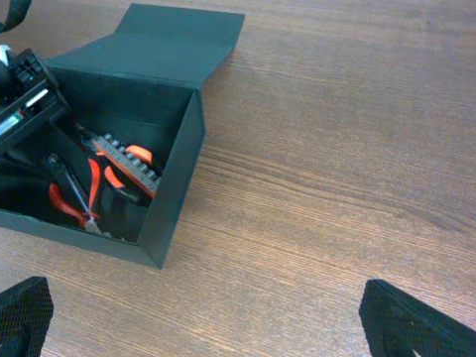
Q1. Which way is the container seen at column 174, row 188 from the gripper, left or right?
A1. My answer: left.

Q2. How far ahead of your fingertips is the container seen at column 174, row 188, counting only the way the gripper faces? [inches] A rough figure will do.
A2. 9 inches or so.

